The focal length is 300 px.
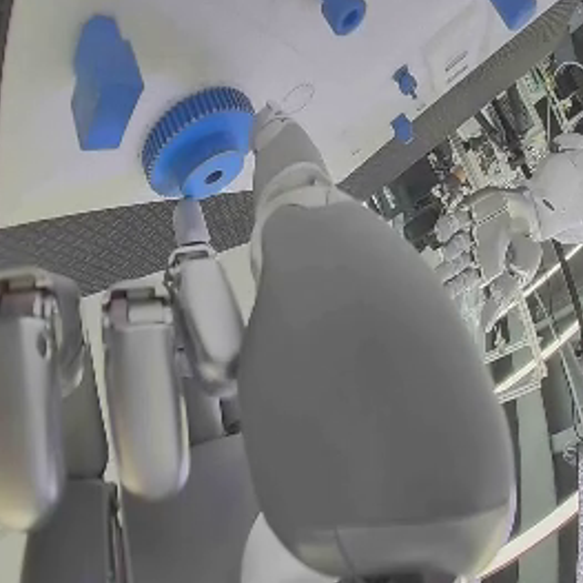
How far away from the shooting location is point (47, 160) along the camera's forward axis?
3.59 inches

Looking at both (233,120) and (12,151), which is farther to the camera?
(233,120)

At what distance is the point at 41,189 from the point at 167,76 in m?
0.072

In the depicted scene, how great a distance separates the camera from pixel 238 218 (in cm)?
32.2

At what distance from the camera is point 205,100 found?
0.108m

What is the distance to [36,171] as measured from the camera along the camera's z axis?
0.300 feet

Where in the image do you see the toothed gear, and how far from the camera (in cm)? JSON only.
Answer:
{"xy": [205, 142], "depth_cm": 11.5}

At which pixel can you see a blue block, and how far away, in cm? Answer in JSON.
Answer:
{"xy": [107, 80], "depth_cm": 5.4}

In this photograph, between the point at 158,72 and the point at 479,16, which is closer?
the point at 158,72

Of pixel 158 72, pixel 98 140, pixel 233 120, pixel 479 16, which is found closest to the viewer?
pixel 98 140

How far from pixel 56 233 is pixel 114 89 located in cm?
12.7

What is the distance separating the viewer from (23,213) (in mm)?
106

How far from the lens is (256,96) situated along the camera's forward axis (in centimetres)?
13.6

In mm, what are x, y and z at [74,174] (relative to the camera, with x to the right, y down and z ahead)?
(-97, -40, 108)

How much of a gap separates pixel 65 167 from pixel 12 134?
0.032 m

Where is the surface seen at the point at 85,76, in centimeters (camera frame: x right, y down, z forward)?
(-5.2, -4.3, 5.7)

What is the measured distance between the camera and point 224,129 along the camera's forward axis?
12.0 cm

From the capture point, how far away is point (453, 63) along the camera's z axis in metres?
0.215

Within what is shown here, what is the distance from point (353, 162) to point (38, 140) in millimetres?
343
